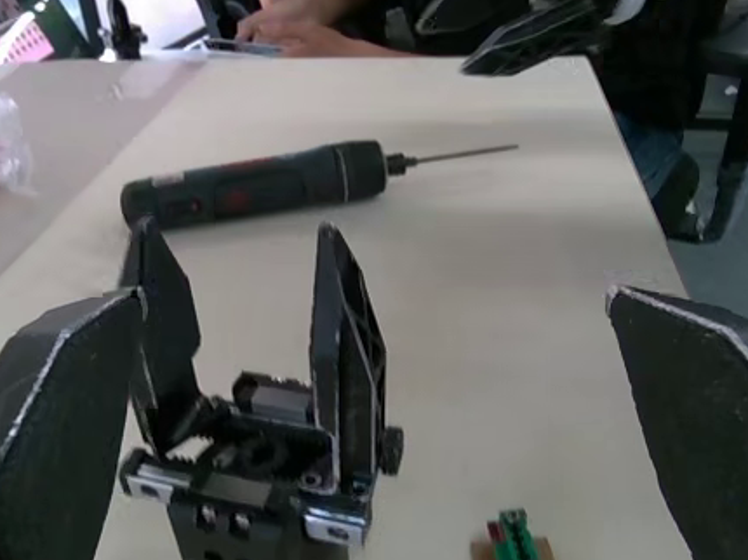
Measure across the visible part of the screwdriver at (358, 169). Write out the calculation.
Actual size ~ 28.5 cm
Endpoints: (122, 209), (513, 144)
Size in pixels = sqrt((513 - 122)**2 + (209 - 144)**2) = 396 px
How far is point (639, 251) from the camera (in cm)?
37.2
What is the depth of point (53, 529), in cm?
6.9
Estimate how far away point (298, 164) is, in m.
0.43
